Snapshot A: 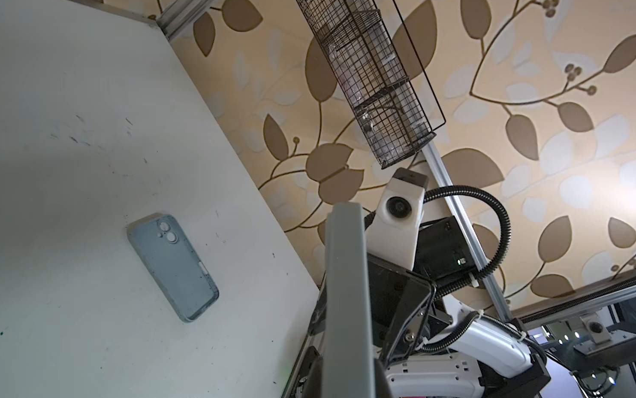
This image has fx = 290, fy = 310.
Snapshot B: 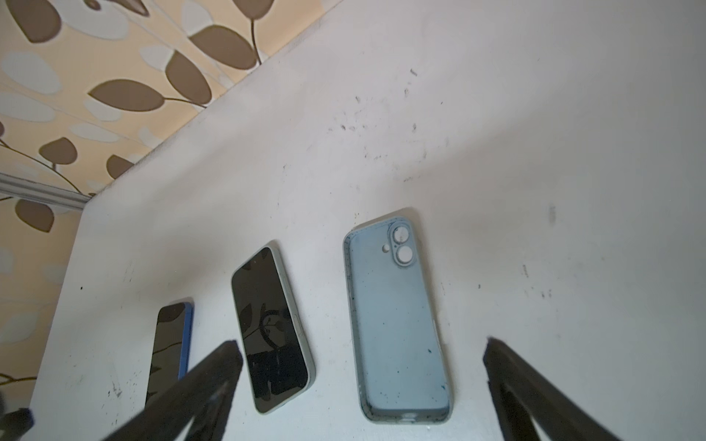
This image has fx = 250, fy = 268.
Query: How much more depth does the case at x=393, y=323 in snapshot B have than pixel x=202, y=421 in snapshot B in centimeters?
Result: 13
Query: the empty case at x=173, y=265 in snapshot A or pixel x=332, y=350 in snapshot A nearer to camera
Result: pixel x=332, y=350 in snapshot A
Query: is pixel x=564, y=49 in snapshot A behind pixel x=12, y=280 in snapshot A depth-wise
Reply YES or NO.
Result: YES
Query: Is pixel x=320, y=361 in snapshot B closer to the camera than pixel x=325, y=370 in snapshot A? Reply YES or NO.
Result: NO
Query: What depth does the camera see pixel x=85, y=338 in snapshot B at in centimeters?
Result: 46
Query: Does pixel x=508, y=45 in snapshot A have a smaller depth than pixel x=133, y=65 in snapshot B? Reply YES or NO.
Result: NO
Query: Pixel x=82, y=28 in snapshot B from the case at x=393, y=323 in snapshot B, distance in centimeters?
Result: 58
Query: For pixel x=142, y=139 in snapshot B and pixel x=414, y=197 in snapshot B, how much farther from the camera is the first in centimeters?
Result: 30
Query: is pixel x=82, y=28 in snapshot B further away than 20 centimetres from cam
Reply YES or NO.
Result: YES
